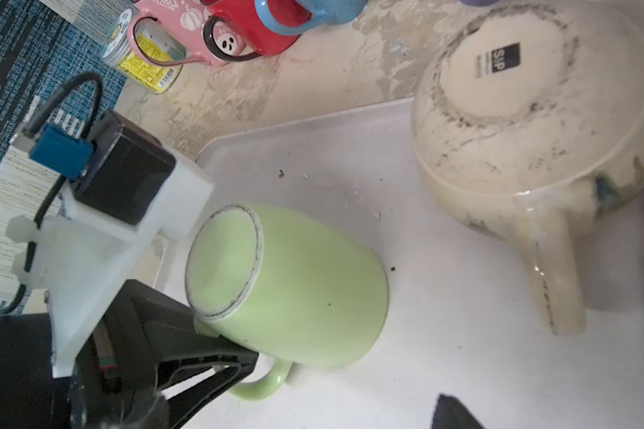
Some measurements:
If this photo were printed on thin paper and held up to a light, would the inverted beige mug at pixel (x=533, y=128) look to the left or right of the green mug at pixel (x=293, y=278) when seen from the back? left
Which way, right or left, should you tell someone standing behind the camera and facing the same way to turn so the inverted beige mug at pixel (x=533, y=128) is straight ahead? right
